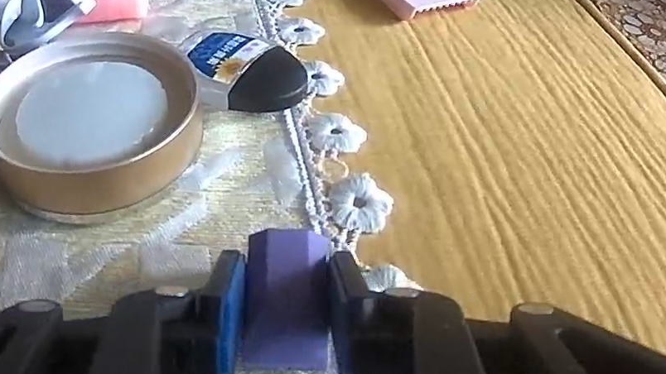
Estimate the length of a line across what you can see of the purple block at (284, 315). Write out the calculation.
Real span: about 3.0 cm
Edges: (284, 229), (284, 370)
Span in the image = 370 - 229 = 141 px
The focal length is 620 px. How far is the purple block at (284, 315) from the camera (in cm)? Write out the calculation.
Depth = focal length * real span / span in the image = 620 * 3.0 / 141 = 13.2 cm
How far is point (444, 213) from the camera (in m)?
0.20
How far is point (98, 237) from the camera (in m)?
0.18
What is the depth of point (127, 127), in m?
0.19
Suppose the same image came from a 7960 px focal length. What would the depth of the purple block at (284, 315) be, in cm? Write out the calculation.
Depth = focal length * real span / span in the image = 7960 * 3.0 / 141 = 169.4 cm
